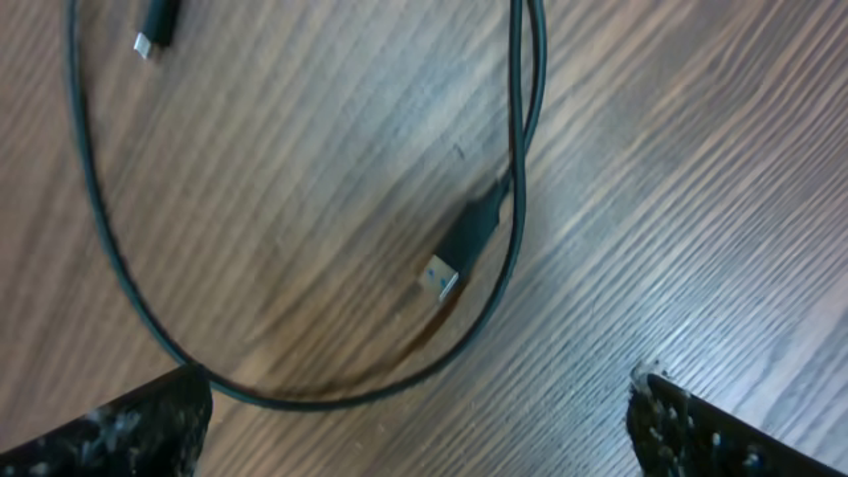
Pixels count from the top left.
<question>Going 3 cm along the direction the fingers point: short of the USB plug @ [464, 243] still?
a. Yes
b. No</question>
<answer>a. Yes</answer>
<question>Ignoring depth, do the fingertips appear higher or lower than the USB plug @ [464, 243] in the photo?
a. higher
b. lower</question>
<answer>b. lower</answer>
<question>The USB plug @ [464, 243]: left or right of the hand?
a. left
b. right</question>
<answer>b. right</answer>
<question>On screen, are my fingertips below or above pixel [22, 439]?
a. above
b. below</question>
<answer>a. above</answer>
